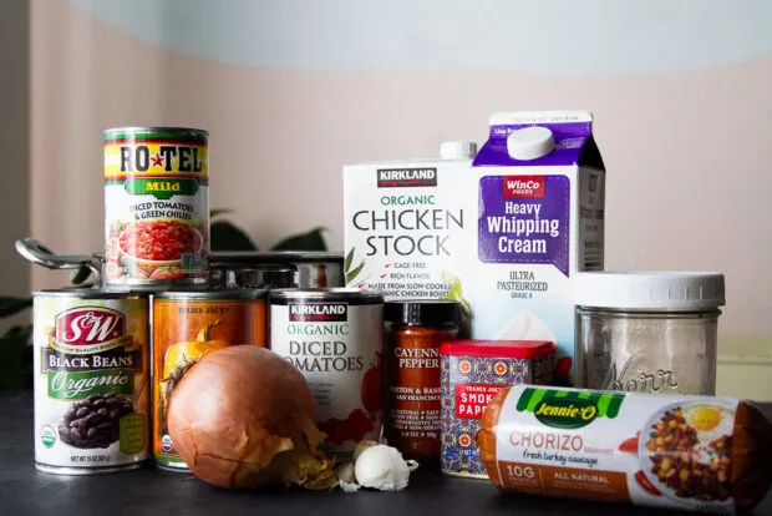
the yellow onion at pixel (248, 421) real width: 8.5 cm
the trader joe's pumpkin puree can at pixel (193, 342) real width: 7.1 cm
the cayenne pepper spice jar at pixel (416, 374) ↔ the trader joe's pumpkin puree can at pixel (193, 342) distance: 14.3 cm
